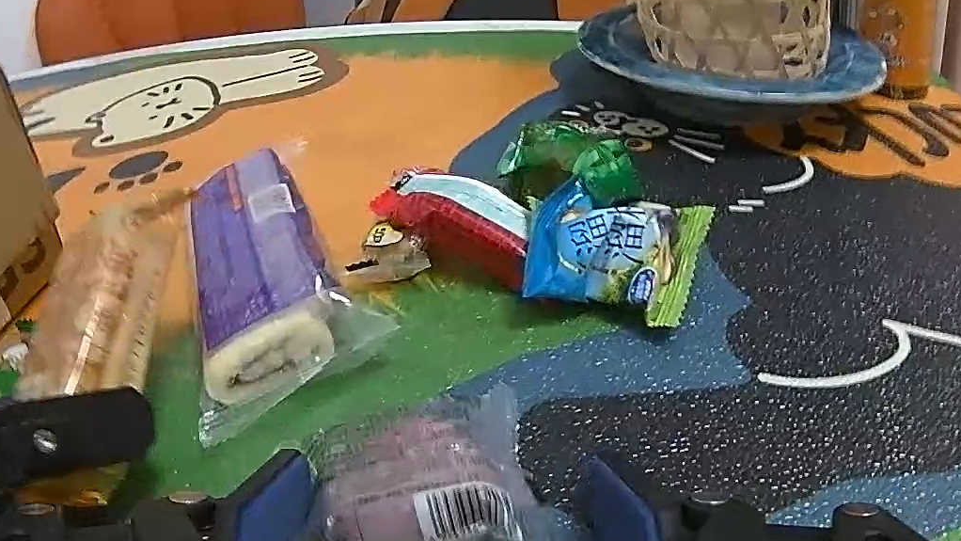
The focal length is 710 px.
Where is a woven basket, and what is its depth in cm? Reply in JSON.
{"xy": [731, 6], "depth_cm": 27.3}
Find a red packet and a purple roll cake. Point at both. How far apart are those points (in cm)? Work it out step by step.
Red packet: at (472, 231), depth: about 22.8 cm
Purple roll cake: at (260, 278), depth: about 21.1 cm
Gap across the image: about 6.7 cm
Depth gap = 22.8 - 21.1 = 1.7 cm
Distance = sqrt(gap across the image^2 + depth gap^2) = sqrt(6.7^2 + 1.7^2) = 6.9 cm
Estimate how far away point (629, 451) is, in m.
0.18
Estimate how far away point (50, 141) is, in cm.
44.7
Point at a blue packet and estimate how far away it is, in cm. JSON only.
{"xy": [604, 260], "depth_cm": 21.1}
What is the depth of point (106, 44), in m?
1.06
